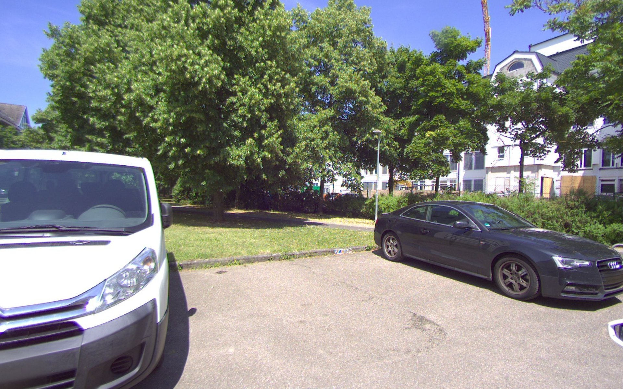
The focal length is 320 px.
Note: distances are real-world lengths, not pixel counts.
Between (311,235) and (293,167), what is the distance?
151 inches

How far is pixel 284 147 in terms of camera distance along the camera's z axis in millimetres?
12380

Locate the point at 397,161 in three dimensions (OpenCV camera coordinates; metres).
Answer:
(5.47, -2.22, 20.98)

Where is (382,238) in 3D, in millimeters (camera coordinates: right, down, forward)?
(1572, 932, 7365)

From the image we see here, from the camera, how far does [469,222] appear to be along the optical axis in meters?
5.51

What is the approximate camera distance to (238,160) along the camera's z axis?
1090 cm

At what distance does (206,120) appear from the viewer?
11.3 meters

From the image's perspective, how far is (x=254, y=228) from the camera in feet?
38.1

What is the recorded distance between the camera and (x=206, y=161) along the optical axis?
1190 centimetres

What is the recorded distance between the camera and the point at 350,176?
18.3 meters

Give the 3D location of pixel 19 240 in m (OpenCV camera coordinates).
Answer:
(-1.97, 0.28, 2.14)

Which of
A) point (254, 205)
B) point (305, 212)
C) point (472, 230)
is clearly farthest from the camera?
point (254, 205)

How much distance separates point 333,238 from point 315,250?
178cm

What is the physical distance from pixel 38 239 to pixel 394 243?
618 cm

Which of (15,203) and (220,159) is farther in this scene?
(220,159)

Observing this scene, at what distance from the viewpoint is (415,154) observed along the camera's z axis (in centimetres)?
1584

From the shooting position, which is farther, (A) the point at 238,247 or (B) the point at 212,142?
(B) the point at 212,142

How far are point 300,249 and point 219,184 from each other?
5.81m

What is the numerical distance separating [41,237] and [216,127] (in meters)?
9.94

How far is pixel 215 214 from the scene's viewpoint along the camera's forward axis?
45.0ft

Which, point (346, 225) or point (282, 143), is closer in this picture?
point (282, 143)

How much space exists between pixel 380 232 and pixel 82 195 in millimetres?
5725

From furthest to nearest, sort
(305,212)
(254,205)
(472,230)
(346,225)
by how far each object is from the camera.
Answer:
(254,205) → (305,212) → (346,225) → (472,230)
